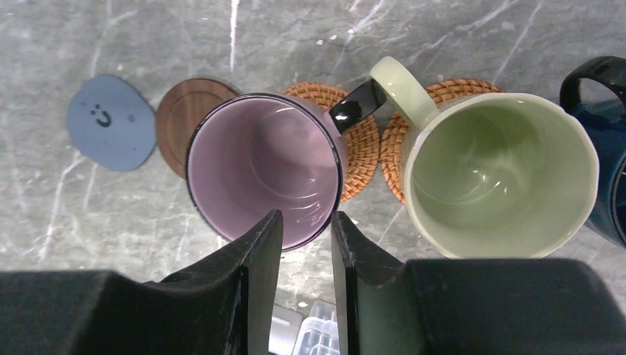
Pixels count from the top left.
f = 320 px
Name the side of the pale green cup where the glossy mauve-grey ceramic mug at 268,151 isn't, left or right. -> right
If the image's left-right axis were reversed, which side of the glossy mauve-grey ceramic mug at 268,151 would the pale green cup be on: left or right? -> left
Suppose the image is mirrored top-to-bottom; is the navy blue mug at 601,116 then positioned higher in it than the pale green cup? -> no
